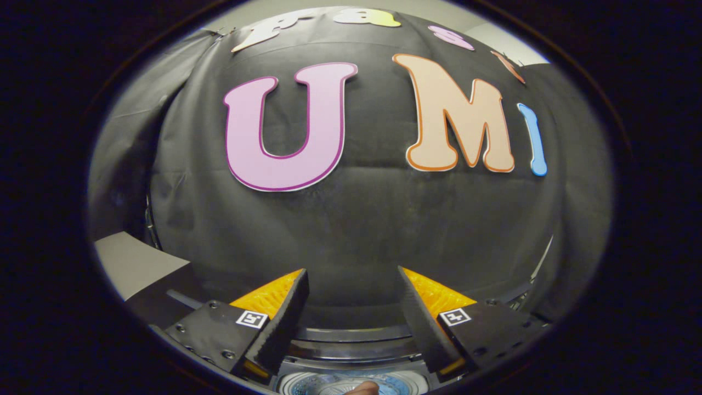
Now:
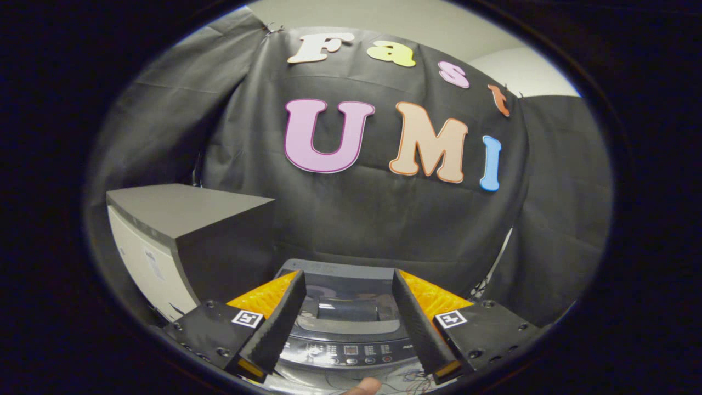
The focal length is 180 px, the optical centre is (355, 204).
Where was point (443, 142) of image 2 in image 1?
[480, 111]
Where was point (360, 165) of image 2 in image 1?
[351, 167]
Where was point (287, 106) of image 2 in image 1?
[226, 99]
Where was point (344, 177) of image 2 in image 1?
[327, 192]
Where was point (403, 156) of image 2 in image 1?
[427, 137]
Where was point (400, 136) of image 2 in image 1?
[414, 104]
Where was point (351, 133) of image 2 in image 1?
[324, 112]
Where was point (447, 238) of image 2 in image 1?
[500, 256]
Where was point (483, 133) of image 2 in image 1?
[516, 100]
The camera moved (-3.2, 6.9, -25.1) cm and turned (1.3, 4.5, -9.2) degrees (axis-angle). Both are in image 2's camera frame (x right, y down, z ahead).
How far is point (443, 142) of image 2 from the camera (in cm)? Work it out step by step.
In image 1: (480, 111)
Lens distortion: too large to triangulate
Depth ≈ 53.5 cm
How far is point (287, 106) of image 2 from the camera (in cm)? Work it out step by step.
In image 1: (226, 99)
Lens distortion: too large to triangulate
Depth ≈ 49.3 cm
